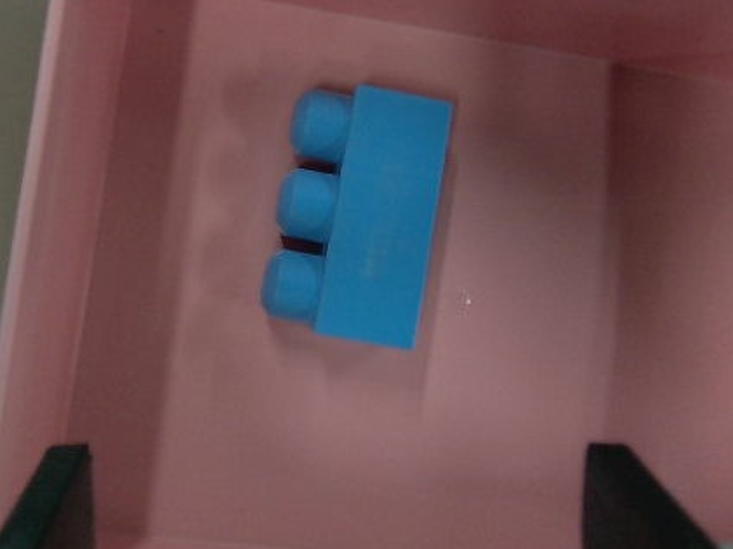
Input: In the direction the gripper is pointing, how far off is the box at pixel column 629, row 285, in cm? No need to be exact. Tell me briefly.
Output: Estimated 22cm.
Input: Moving forward 38cm along where it's aimed, does the hand stay short of the blue block?
Output: nope
Input: Which way should the end effector shift to line up with the box, left or right? Tell me briefly.
Output: Right, I think.
